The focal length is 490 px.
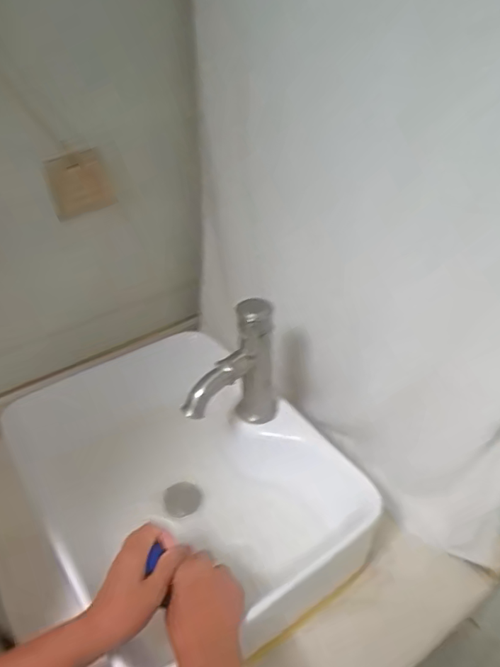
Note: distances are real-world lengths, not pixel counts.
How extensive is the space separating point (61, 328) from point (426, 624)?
0.71 meters

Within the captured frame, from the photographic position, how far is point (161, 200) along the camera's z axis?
0.77 m

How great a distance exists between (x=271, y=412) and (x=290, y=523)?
0.15 meters

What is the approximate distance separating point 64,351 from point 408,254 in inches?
23.59

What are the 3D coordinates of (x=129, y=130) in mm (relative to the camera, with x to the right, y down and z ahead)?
(-215, -358, 903)

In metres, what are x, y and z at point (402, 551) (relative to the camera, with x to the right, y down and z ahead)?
(0.219, 0.312, 0.691)

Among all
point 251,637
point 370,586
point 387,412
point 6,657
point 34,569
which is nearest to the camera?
point 6,657

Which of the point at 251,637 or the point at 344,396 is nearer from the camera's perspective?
the point at 251,637

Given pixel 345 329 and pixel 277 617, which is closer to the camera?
pixel 277 617

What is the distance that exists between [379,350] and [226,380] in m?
0.25

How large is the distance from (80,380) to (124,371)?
0.245 feet

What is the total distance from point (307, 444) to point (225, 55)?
492 millimetres

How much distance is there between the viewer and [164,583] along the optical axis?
0.49 metres

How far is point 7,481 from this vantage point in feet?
2.86

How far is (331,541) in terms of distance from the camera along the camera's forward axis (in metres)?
0.59

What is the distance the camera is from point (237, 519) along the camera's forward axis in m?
0.69

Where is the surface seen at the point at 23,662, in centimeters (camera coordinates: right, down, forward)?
(-18.9, 27.5, 38.8)

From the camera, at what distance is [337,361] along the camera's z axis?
0.79m

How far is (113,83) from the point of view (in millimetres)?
763

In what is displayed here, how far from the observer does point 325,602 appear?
62.3 cm

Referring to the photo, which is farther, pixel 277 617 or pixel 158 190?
pixel 158 190

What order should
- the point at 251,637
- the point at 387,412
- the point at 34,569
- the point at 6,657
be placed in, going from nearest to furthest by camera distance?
the point at 6,657, the point at 251,637, the point at 387,412, the point at 34,569

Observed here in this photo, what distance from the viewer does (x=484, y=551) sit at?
641 mm
